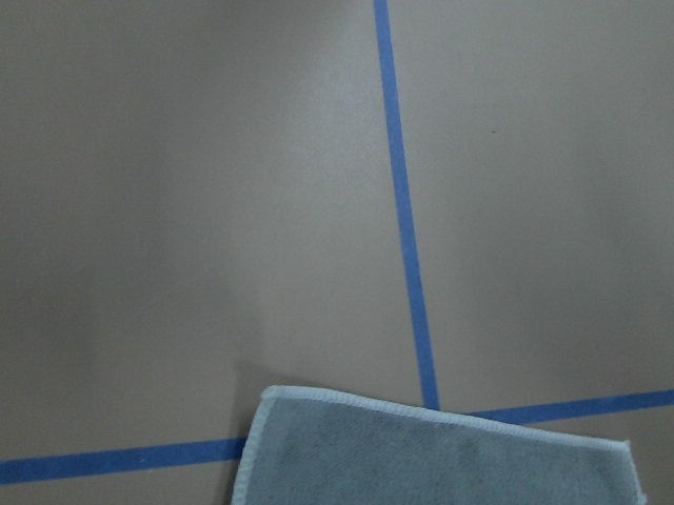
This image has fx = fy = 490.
Q: What's the range from the camera to the spot at column 621, row 340, in meters?
A: 0.327 m
Q: For my depth test, please say which of the spot at column 38, row 156 and the spot at column 566, row 366 is the farther object.
A: The spot at column 566, row 366
Q: How far apart are the spot at column 38, row 156 and the spot at column 5, row 146 in real space, point to point, in meters?
A: 0.016 m
Q: Which object, the spot at column 633, row 419 or the spot at column 5, row 146, has more distance to the camera?
A: The spot at column 633, row 419
